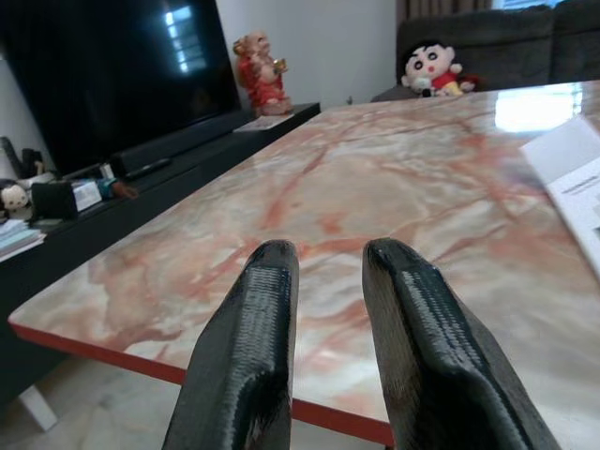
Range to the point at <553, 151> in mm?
375 millimetres
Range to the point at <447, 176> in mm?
446 millimetres
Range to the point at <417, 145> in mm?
574 millimetres
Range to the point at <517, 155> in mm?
468 millimetres
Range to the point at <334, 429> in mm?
207 millimetres
